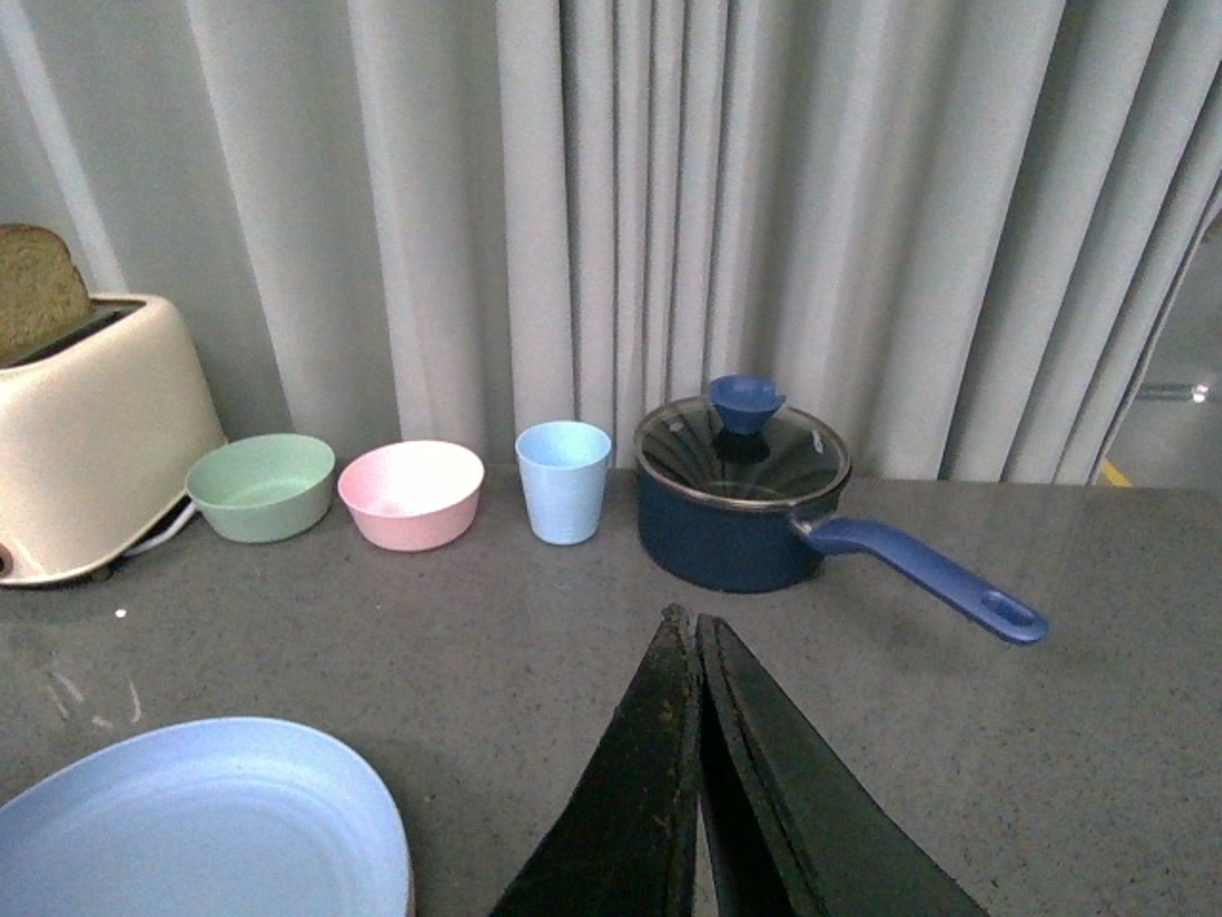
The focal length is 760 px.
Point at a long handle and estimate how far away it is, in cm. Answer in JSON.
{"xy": [999, 612], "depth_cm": 42.4}
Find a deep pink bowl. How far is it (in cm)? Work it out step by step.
Position in the image: (409, 495)
Edges: (340, 496), (478, 496)
Size in the image = 478 − 340 = 138 px
True size ≈ 11.4 cm
Depth = focal length × true size / size in the image = 760 × 11.4 / 138 = 62.8 cm
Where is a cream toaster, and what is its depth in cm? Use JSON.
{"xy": [107, 415], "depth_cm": 56.8}
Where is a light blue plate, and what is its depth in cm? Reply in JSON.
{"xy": [243, 816], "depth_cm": 39.0}
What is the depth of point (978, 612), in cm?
42.6
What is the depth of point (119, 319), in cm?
61.4
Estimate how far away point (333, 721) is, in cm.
46.4
